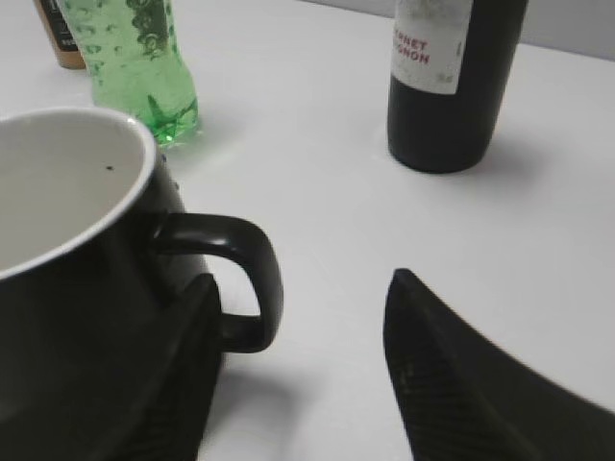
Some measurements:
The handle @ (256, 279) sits 13 centimetres from the camera.
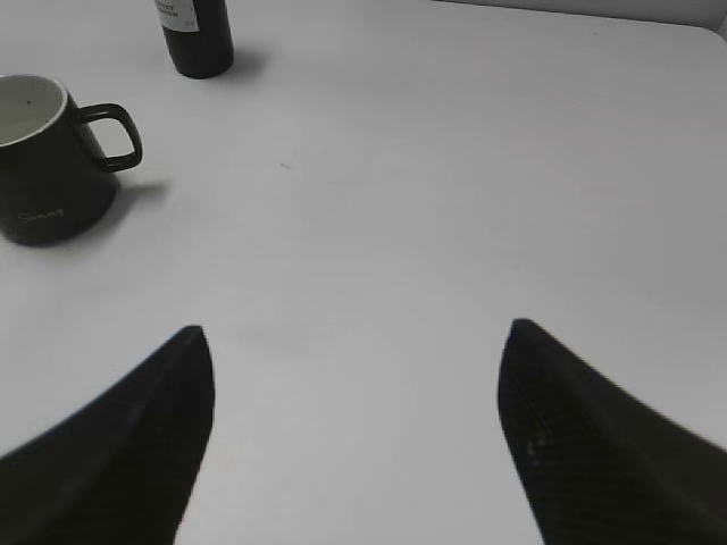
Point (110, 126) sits 48 centimetres from the camera.
